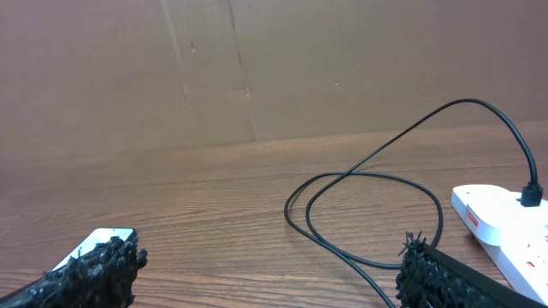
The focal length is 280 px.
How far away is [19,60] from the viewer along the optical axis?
2.191 feet

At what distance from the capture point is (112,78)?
0.650 m

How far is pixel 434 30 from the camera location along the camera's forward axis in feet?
1.677

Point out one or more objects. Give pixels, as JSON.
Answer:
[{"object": "cable", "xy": [470, 101]}]

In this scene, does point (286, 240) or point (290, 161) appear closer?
point (286, 240)

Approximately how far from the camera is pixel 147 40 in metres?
0.601

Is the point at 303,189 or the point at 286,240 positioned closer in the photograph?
the point at 286,240

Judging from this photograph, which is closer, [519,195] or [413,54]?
[519,195]

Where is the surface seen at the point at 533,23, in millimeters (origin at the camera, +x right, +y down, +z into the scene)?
(458, -227, 484)

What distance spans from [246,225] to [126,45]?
49.7cm

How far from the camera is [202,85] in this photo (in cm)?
62.4

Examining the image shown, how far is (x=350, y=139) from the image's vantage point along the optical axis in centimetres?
58.8

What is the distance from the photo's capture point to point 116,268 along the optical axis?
0.082 meters

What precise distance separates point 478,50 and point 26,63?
99.4cm

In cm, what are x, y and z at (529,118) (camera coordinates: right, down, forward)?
(50.8, -6.8, 54.2)

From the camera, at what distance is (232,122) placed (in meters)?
0.651

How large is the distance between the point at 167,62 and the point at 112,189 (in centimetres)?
29.5

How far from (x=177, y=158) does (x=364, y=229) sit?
0.450 meters
